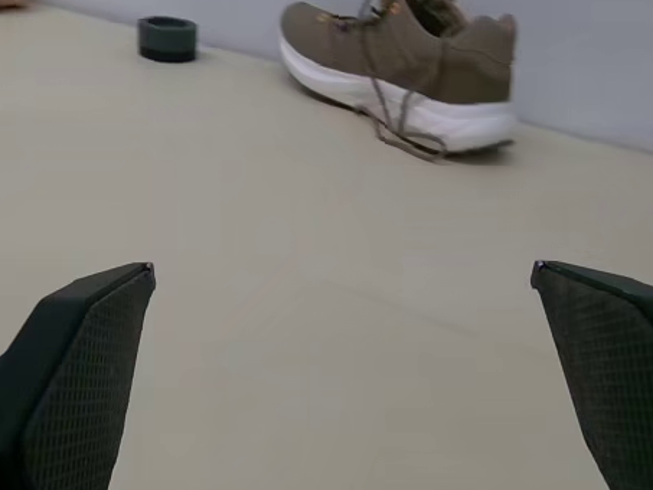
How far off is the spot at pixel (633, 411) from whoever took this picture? 7.8 centimeters
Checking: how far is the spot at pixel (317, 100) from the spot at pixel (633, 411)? 49.2 centimeters
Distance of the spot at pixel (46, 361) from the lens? 6.4 centimeters
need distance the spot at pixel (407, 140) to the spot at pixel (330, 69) 9.4 centimeters
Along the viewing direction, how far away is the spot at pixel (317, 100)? 54.1 centimeters
